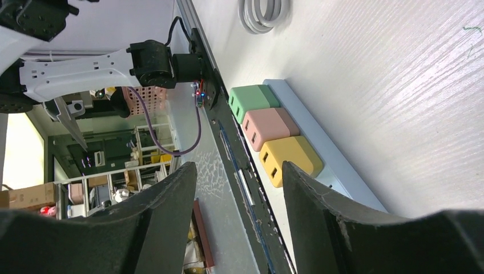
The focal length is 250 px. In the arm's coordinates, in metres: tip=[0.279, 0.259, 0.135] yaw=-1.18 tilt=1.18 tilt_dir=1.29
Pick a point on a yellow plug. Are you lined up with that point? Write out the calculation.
Yellow plug: at (291, 148)
Going straight down, the gripper lands at: (374, 138)
Offset right in the image ≈ -0.045 m
Offset up in the image ≈ -0.014 m
Image right, in the arm's axes = (cos(yaw), sin(yaw)) = (cos(-1.18), sin(-1.18)) = (0.381, -0.925)
Image up, in the arm's axes = (-sin(yaw), cos(yaw)) = (0.925, 0.381)
Move = offset right × image right + offset up × image up = -0.045 × (0.381, -0.925) + (-0.014) × (0.925, 0.381) = (-0.030, 0.036) m
Target = tip + move = (0.279, 0.259) + (-0.030, 0.036) = (0.249, 0.295) m
Length of the move = √((-0.030)² + 0.036²) = 0.047 m
Lined up (within 0.02 m)? 0.047 ≥ 0.02, so no
